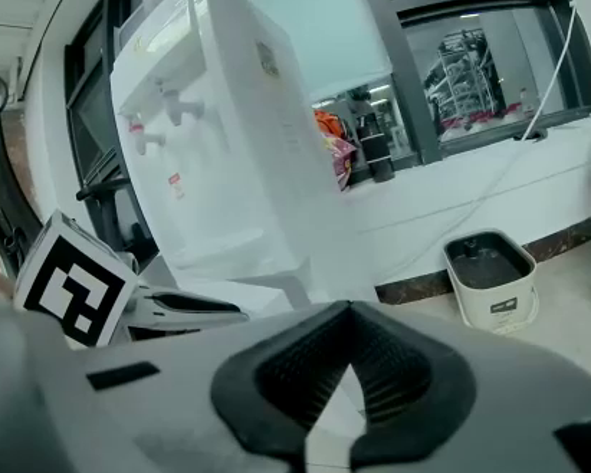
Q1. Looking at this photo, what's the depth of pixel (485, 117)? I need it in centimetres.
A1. 76.1

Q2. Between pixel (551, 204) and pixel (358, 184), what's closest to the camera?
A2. pixel (551, 204)

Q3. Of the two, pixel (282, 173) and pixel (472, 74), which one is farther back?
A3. pixel (472, 74)

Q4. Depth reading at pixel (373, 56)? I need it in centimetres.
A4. 64.1

